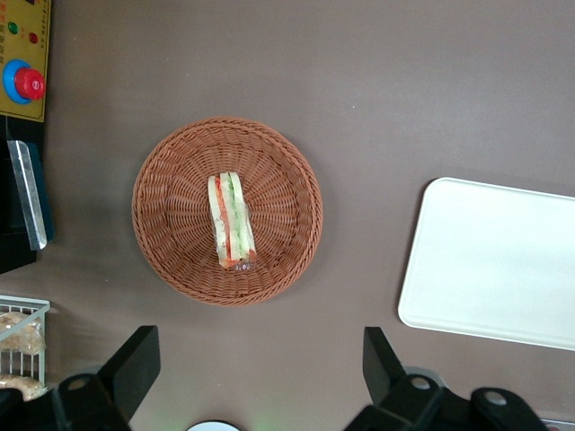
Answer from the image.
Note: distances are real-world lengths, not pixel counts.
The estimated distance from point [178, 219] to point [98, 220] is 5.6 inches.
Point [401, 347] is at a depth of 24.6 inches.
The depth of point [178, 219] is 22.8 inches.
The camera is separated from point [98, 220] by 23.4 inches.
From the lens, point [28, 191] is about 19.0 inches away.
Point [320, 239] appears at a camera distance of 23.4 inches.
